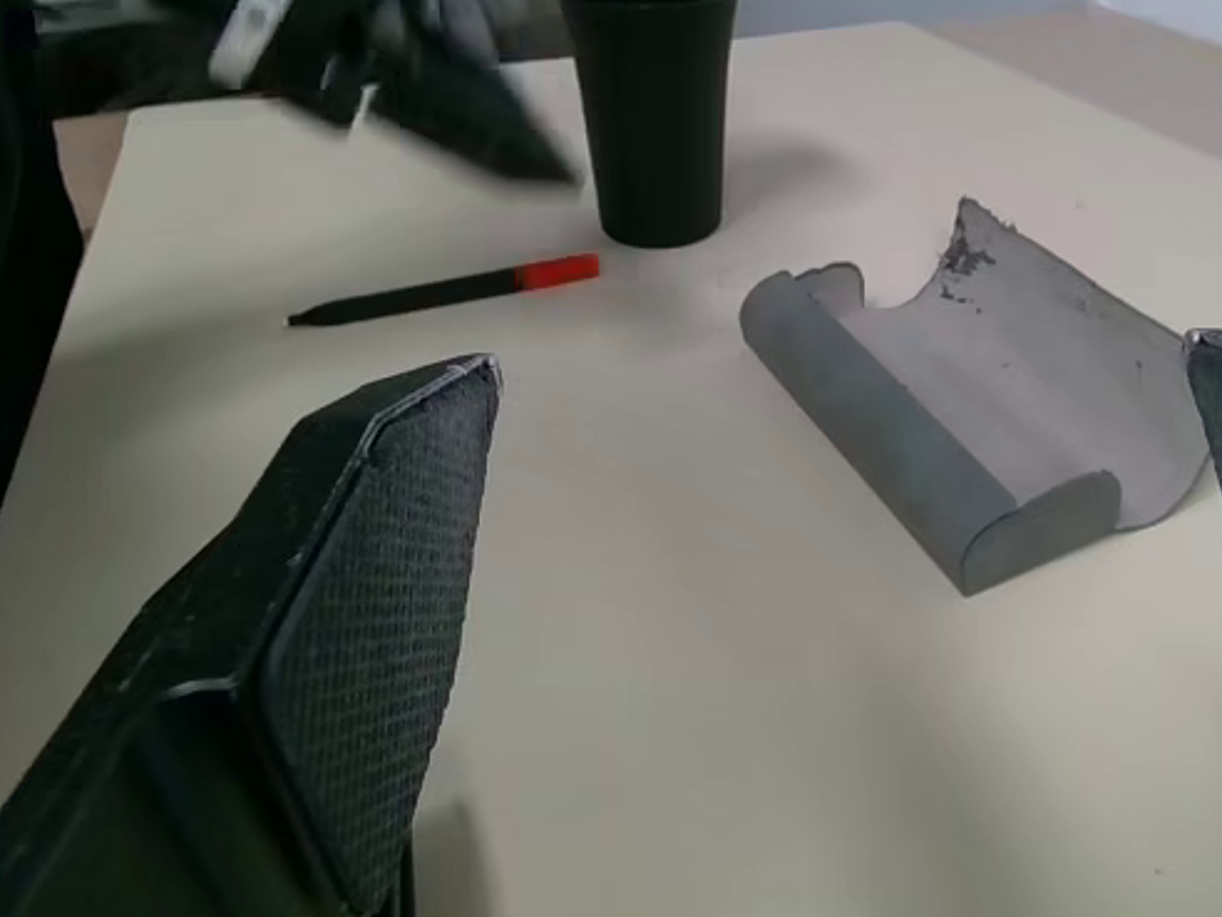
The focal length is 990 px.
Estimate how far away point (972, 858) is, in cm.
20.7
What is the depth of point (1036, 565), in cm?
28.2
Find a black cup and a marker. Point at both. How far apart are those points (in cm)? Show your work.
Black cup: at (651, 100), depth ≈ 41.7 cm
Marker: at (448, 287), depth ≈ 42.1 cm
Gap in the image plane ≈ 11.8 cm
Depth gap = 42.1 - 41.7 = 0.4 cm
Straight-line distance = sqrt(gap in the image plane^2 + depth gap^2) = sqrt(11.8^2 + 0.4^2) = 11.8 cm
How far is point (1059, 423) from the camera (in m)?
0.34
